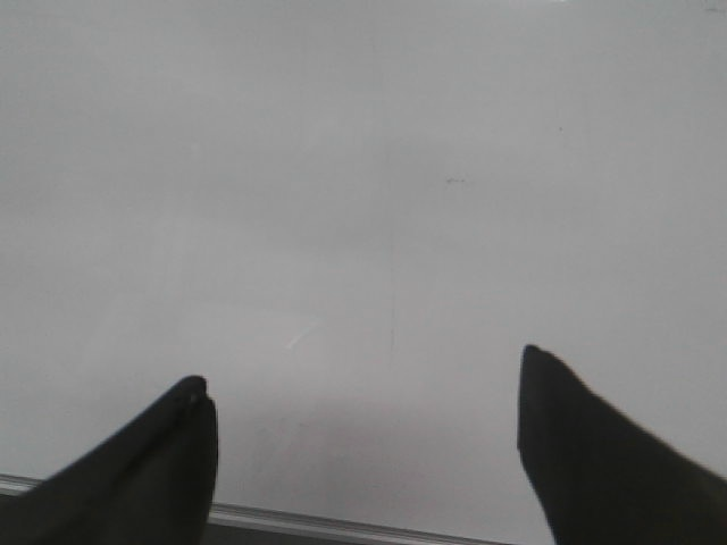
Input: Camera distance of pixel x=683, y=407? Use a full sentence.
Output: The depth of pixel x=683, y=407 is 12.7 inches.
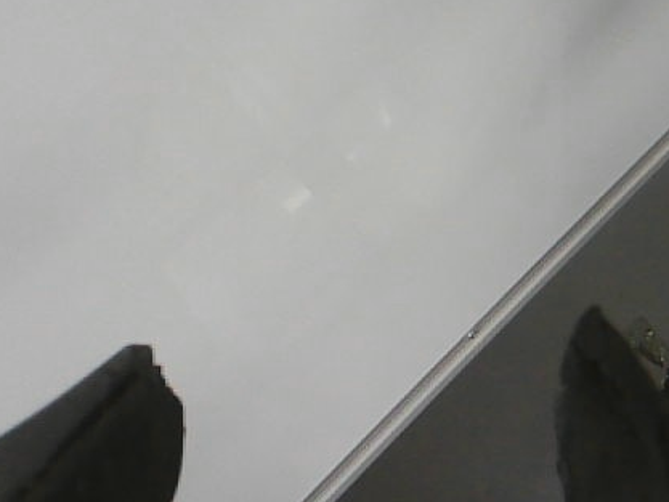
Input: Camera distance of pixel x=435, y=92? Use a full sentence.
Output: The depth of pixel x=435, y=92 is 14.0 inches.
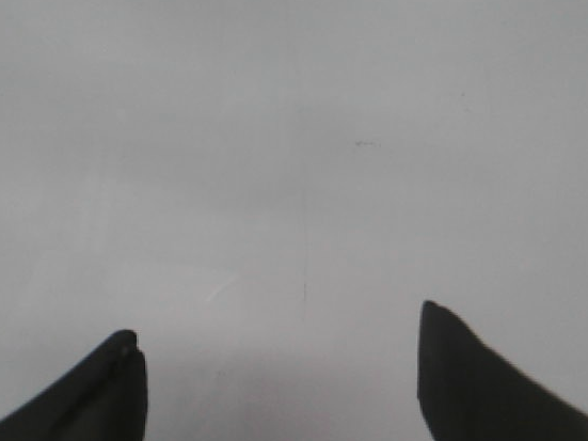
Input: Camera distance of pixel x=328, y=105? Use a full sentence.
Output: The depth of pixel x=328, y=105 is 10.7 inches.
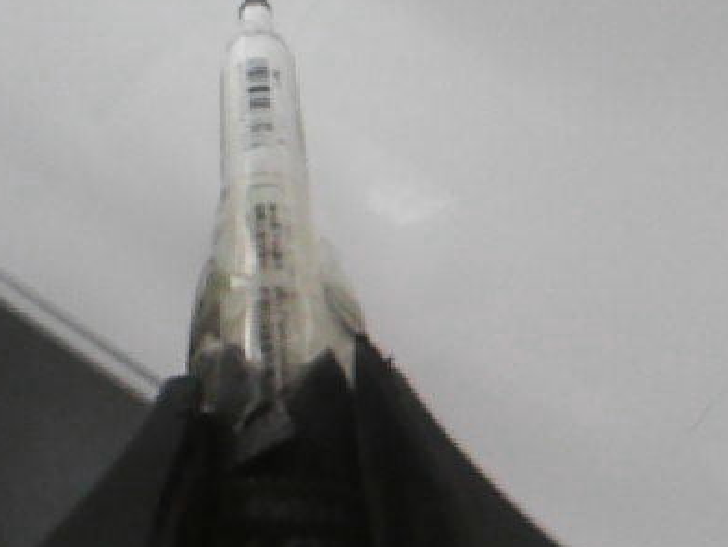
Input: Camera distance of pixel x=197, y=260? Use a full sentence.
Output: The depth of pixel x=197, y=260 is 15.8 inches.
